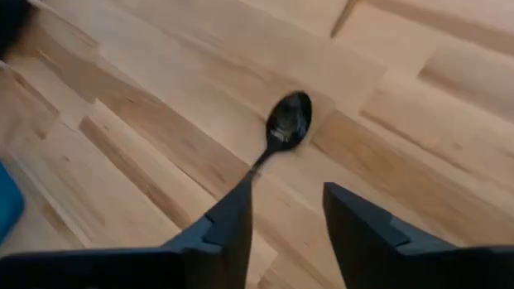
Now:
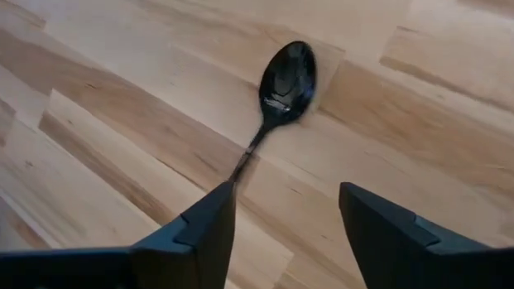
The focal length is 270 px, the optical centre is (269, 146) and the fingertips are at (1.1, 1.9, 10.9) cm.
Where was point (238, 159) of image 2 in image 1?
[244, 174]
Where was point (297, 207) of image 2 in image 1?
[286, 217]
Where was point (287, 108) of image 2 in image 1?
[286, 139]
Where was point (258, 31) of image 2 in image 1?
[271, 77]
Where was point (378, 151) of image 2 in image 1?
[352, 180]
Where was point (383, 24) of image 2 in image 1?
[364, 86]
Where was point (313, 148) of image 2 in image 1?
[303, 172]
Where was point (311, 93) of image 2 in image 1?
[306, 130]
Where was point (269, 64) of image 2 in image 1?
[278, 103]
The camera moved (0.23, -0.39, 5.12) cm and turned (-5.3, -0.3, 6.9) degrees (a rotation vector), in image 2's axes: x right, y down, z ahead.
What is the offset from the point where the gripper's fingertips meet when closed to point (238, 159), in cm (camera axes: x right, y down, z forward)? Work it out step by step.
Same point in image 1: (244, 174)
Lens distortion: small, but the shift is too small to rely on once the turn is undone
Depth ≈ 19.2 cm
Right of the camera = (x − centre x) × depth / focal length = (238 − 269) × 19.2 / 270 = -2.2 cm
Down from the camera = (y − centre y) × depth / focal length = (159 − 146) × 19.2 / 270 = 0.9 cm
From the fingertips = (right, down, depth) − fingertips = (-2.2, 0.9, 19.2) − (1.1, 1.9, 10.9) = (-3.3, -1.0, 8.3) cm
Would the fingertips close on that exact spot? no
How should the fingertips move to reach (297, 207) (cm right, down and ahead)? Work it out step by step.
Same point in image 1: (286, 217)
Lens distortion: small
Corrected for the turn = (286, 217) rotated by (5.3, 0.3, -6.9) degrees = (294, 188)
Disparity in y = 188 − 207 = -19 px
Pixels from centre = 188 − 146 = 42 px
Depth = (focal length × move down − pixels from centre × move ahead) / disparity = (270 × (-0.39) − 42 × 5.12) / (-19) = (-105.3 − 215.04) / (-19) = -320.34 / (-19) = 16.9 cm
Right of the camera = (x − centre x) × depth / focal length = (297 − 269) × 16.9 / 270 = 1.8 cm
Down from the camera = (y − centre y) × depth / focal length = (207 − 146) × 16.9 / 270 = 3.8 cm
From the fingertips = (right, down, depth) − fingertips = (1.8, 3.8, 16.9) − (1.1, 1.9, 10.9) = (0.7, 1.9, 6.0) cm
Would the fingertips close on that exact spot? no
